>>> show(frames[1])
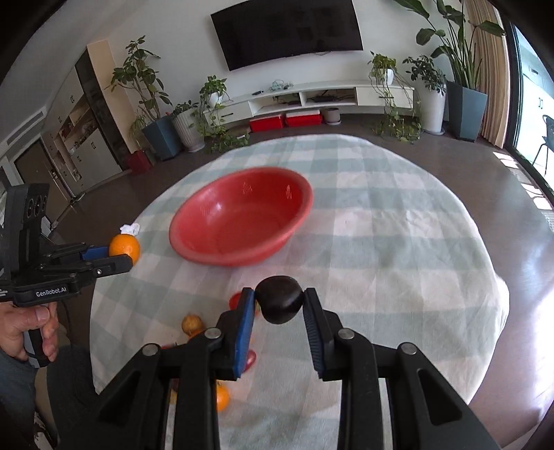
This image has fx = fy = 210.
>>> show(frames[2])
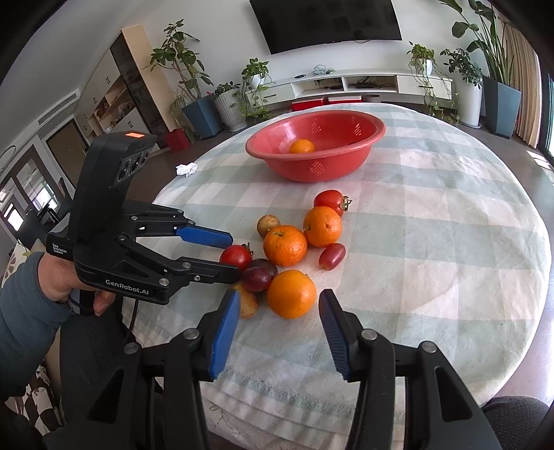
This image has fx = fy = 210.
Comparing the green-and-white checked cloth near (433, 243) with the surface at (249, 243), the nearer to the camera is the green-and-white checked cloth near (433, 243).
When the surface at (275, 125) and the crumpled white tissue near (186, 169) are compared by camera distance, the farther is the crumpled white tissue near (186, 169).
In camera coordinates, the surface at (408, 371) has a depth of 56 millimeters.
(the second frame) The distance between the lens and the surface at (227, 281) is 179 millimeters.
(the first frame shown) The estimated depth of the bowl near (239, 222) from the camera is 330 millimeters.
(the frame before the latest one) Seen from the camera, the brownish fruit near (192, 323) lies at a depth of 202 millimeters.
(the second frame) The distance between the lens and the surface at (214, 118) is 2210 millimeters.
